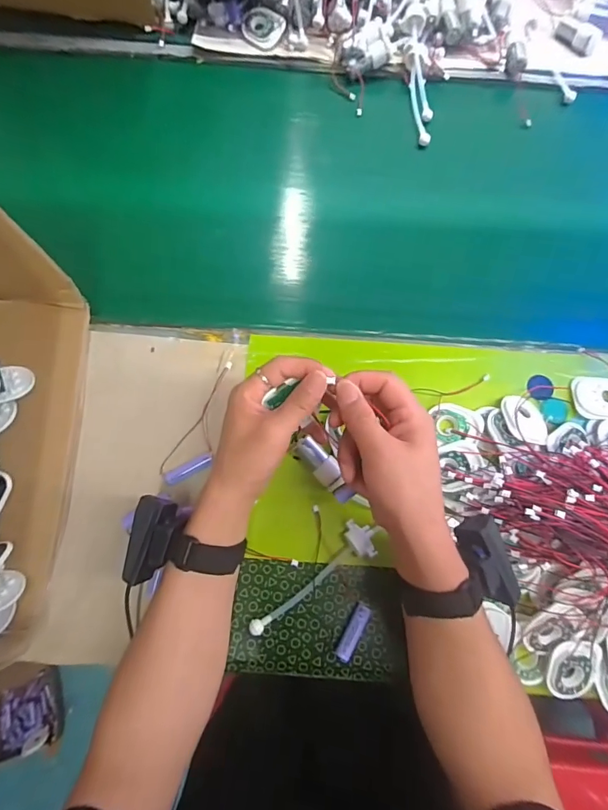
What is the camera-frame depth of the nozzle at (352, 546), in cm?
40.5
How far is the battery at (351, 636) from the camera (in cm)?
40.0
